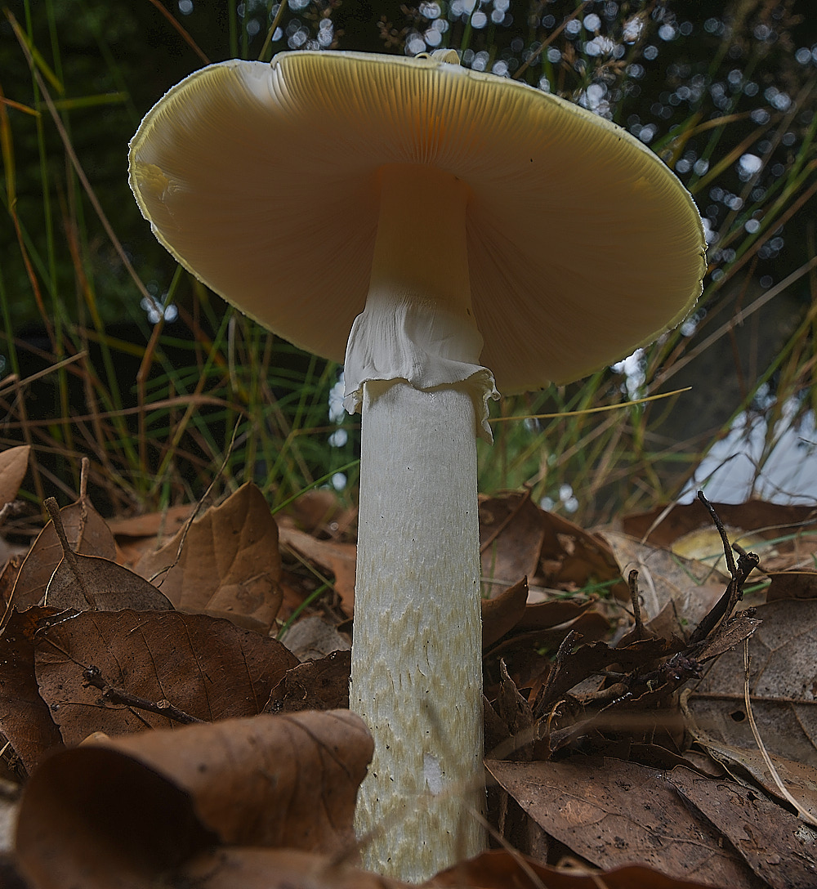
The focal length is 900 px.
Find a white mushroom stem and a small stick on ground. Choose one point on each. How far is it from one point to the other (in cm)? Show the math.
White mushroom stem: at (420, 534), depth ≈ 16.1 cm
Small stick on ground: at (135, 700), depth ≈ 14.3 cm
Difference in the image plane ≈ 5.2 cm
Depth difference = 16.1 − 14.3 = 1.8 cm
Straight-line distance = √(difference in the image plane² + depth difference²) = √(5.2² + 1.8²) = 5.5 cm
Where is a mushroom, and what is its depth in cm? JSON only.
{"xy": [422, 337], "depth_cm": 17.1}
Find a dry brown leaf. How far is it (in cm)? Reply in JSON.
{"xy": [154, 669], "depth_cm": 15.7}
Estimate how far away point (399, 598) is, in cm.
15.8
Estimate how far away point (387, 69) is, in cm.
13.6
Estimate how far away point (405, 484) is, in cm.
16.2
